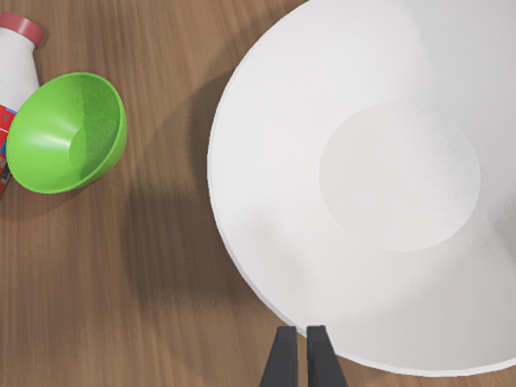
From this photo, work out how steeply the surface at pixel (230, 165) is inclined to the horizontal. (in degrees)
60

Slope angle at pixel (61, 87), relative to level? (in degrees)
66

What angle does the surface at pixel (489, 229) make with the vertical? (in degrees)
59

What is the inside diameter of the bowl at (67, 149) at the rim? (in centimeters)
8.6

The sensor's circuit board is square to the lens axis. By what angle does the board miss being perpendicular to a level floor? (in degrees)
69

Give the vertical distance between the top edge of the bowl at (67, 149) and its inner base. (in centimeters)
3.2

